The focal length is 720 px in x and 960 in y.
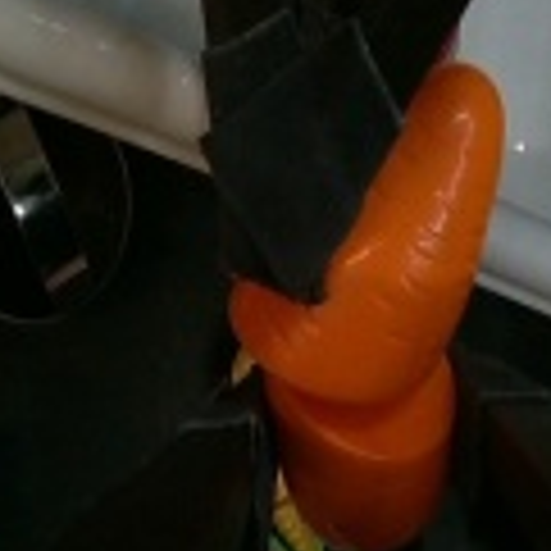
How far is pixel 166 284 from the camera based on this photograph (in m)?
0.252

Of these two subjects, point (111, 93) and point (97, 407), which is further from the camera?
point (97, 407)

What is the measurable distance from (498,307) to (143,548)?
0.765 ft

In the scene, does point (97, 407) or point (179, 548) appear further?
point (97, 407)

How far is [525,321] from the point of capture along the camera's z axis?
0.958ft

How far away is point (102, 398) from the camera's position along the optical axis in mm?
243

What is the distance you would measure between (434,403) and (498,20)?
21.4 centimetres

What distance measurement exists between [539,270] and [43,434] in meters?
0.160

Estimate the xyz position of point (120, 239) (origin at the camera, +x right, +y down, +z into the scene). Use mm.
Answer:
(-46, -8, 217)

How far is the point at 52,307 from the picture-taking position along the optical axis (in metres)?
0.210

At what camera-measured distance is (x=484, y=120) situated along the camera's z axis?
0.321 feet

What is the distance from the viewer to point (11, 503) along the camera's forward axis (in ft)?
0.765

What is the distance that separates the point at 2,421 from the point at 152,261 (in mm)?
62

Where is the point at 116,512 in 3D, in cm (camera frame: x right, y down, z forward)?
(-2.0, 2.2, 9.0)

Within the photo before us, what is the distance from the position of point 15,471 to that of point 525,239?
0.546 feet

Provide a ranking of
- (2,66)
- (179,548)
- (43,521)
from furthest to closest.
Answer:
(43,521) > (2,66) > (179,548)

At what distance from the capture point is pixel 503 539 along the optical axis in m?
0.111

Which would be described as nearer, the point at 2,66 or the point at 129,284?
the point at 2,66

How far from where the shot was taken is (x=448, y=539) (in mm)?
273

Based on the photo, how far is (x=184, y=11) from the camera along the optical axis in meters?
0.260

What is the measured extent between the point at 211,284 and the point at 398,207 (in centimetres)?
16.4

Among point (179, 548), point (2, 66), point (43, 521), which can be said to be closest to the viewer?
point (179, 548)

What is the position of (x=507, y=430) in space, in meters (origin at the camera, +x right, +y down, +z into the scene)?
(0.034, 0.017, 0.103)
